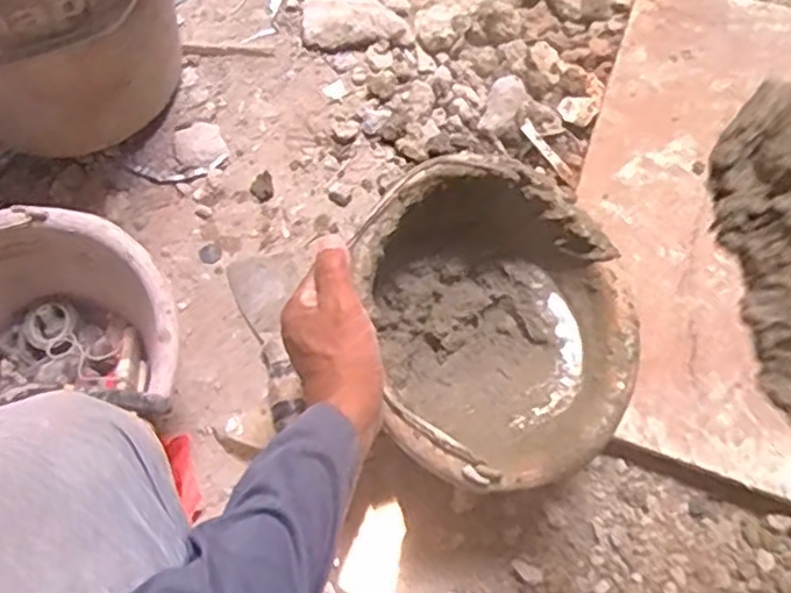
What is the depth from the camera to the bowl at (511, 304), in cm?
62.5
